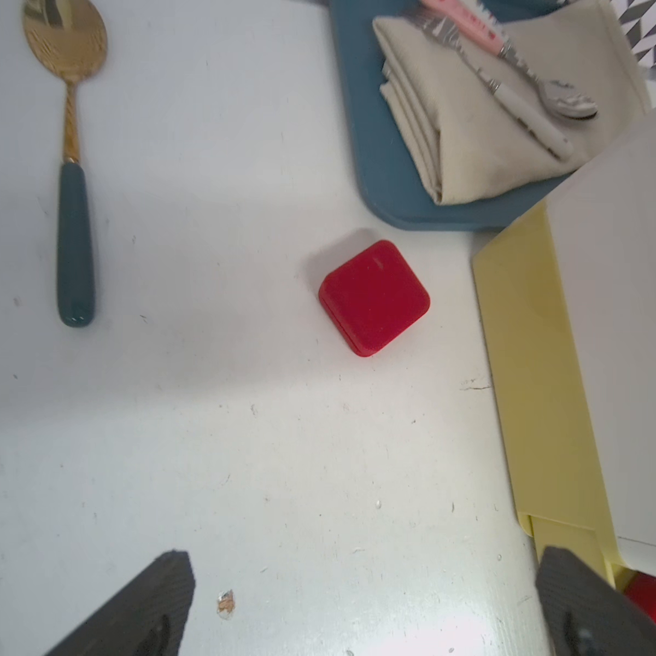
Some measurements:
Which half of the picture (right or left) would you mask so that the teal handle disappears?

left

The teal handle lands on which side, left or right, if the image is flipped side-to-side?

right

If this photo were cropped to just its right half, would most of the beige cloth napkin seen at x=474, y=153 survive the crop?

yes

